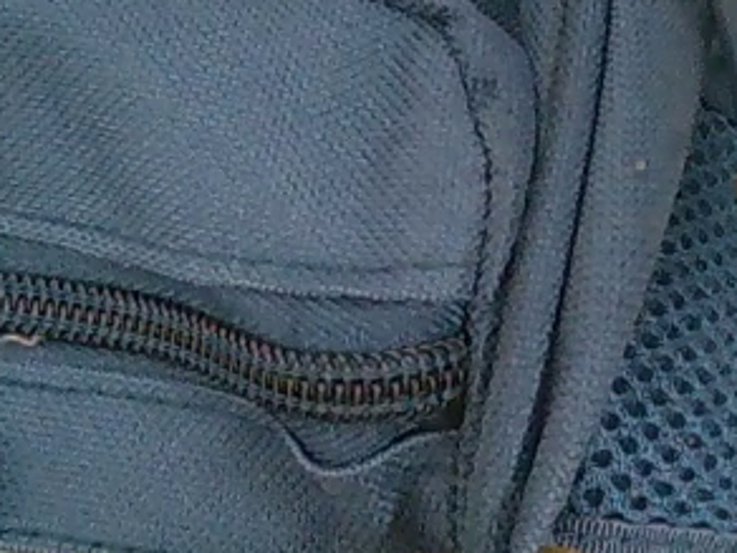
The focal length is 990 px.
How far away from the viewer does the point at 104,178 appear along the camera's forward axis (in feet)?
0.37

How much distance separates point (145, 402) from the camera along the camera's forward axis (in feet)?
0.39

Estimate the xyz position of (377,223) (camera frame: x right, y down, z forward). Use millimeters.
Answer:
(1, -6, 107)

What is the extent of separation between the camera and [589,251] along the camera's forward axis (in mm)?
94

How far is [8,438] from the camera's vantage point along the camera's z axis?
12.1 cm

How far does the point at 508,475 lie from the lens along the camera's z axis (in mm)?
90

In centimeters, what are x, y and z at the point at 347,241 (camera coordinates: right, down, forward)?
(-0.2, -0.4, 10.7)

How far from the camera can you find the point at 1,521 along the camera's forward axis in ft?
0.40

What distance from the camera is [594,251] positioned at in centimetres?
9.4

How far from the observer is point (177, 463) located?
0.12 m

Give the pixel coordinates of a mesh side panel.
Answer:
(735,377)
